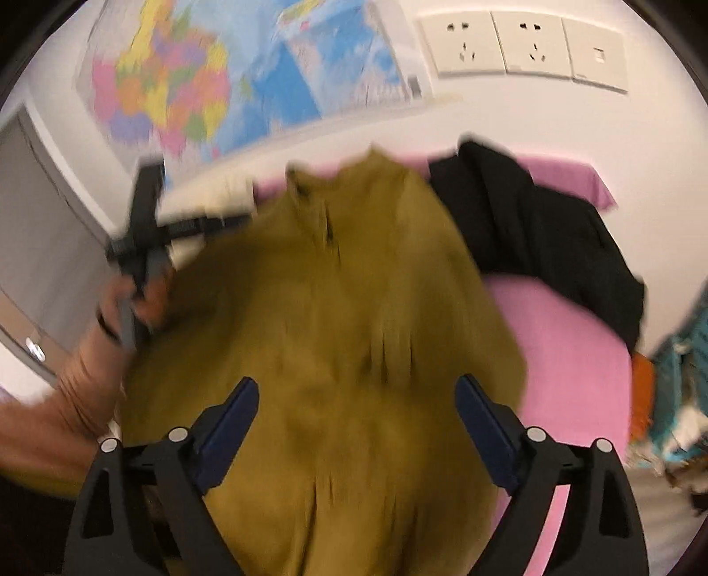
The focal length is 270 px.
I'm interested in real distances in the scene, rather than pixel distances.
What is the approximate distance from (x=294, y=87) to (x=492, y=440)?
0.45 m

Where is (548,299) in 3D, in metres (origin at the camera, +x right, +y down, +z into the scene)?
(0.180, -0.005, 0.209)

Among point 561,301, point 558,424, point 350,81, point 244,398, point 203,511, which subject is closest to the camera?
point 203,511

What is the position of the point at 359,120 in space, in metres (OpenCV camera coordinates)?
(0.006, -0.261, 0.324)

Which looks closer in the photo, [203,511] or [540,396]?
[203,511]

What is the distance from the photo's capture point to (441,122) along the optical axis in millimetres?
282

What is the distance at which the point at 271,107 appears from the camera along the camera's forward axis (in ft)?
1.12

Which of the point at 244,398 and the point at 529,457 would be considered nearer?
the point at 529,457

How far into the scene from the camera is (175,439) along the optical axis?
6.3 cm

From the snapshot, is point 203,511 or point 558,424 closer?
point 203,511

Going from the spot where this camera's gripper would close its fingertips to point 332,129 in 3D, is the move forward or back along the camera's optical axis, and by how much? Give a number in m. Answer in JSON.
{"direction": "forward", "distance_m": 0.224}

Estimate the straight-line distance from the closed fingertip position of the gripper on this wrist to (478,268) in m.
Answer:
0.19

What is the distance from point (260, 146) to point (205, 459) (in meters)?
0.52

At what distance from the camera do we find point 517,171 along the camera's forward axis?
0.750 ft

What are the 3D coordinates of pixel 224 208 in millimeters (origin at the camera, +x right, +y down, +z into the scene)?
(-244, -179, 442)

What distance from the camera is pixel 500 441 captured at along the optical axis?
0.226 ft

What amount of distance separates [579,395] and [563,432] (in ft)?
0.11

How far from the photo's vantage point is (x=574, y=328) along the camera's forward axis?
184mm

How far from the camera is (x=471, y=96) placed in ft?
0.77

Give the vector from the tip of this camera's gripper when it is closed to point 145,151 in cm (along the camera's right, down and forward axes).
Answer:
(-62.6, -49.3, 40.1)

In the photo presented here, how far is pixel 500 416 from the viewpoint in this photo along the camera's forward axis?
0.08m

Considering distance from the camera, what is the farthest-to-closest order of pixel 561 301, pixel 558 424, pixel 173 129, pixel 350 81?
pixel 173 129 → pixel 350 81 → pixel 561 301 → pixel 558 424

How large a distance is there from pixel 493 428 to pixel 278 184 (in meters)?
0.52

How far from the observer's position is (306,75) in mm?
279

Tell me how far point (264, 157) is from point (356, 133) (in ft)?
0.67

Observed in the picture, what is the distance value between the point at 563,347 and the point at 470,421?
160 millimetres

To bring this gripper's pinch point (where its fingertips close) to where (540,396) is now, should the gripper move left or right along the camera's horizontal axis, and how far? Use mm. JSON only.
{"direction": "right", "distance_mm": 142}
